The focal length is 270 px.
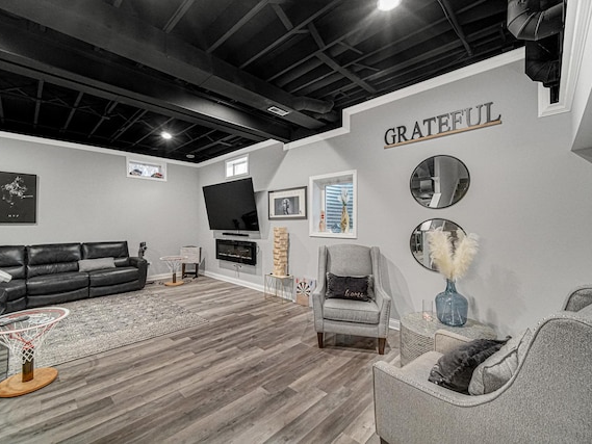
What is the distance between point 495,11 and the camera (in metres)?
2.32

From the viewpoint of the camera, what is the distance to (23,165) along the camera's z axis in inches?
189

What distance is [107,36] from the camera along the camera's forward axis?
2142mm

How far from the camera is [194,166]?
23.8 feet

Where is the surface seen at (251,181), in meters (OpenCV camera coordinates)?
(-0.90, -0.81, 5.31)

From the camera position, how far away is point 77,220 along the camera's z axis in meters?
5.41

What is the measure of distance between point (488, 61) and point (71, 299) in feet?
22.6

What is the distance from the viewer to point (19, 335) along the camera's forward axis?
2200mm

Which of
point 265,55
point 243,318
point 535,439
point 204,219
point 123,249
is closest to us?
point 535,439

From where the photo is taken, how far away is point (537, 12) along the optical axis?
1.73 m

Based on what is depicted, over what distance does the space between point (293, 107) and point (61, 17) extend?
2.46 metres

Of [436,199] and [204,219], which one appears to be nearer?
[436,199]

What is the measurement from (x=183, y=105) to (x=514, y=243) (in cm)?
408

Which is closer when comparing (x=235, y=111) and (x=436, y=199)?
(x=436, y=199)

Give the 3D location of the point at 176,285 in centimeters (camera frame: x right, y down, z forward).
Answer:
(-268, 142, 588)

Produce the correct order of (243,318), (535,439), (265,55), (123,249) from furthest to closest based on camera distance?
(123,249)
(243,318)
(265,55)
(535,439)

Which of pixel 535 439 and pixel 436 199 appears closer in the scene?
pixel 535 439

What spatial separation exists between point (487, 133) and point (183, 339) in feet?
13.6

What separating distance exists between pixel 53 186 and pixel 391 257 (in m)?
6.37

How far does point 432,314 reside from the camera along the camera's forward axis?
2.80 m

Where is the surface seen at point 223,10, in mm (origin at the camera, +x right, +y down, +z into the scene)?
(-648, -1868, 2345)

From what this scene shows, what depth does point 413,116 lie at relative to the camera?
344cm

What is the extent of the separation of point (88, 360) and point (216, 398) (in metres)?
1.60
